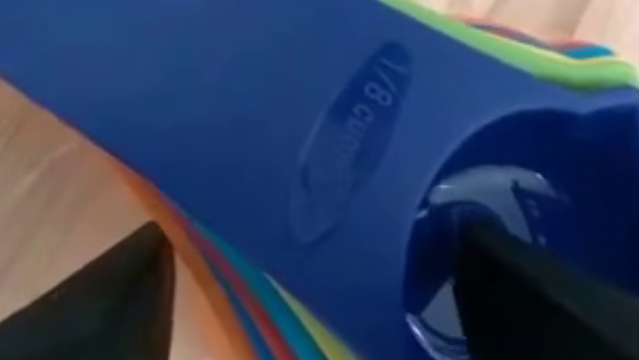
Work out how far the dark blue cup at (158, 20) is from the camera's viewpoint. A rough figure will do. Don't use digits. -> Eighty millimetres.
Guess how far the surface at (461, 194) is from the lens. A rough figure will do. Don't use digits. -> One hundred ten millimetres.
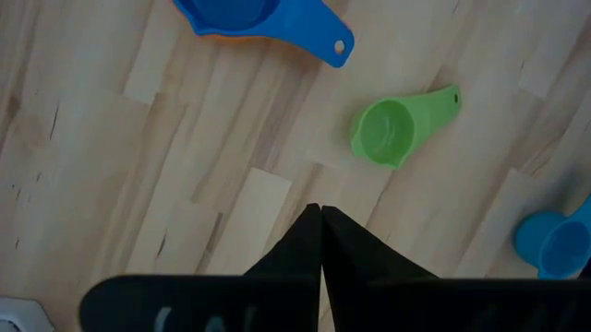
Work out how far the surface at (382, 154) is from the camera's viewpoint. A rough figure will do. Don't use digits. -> Two hundred seventy-seven millimetres.
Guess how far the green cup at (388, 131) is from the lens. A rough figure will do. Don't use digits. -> Two hundred eighty-five millimetres.
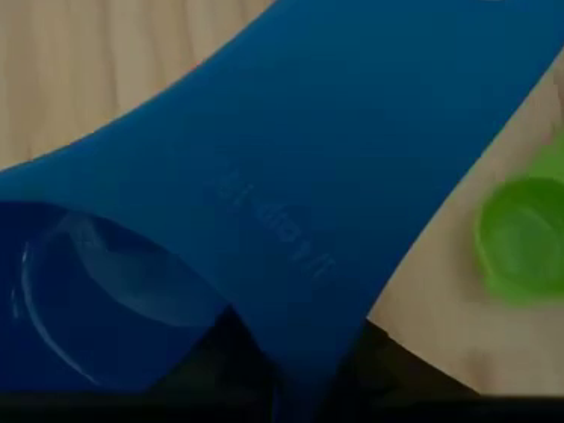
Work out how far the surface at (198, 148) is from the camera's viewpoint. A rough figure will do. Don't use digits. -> Eighty millimetres.
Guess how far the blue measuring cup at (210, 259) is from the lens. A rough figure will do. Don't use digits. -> Eighty millimetres.
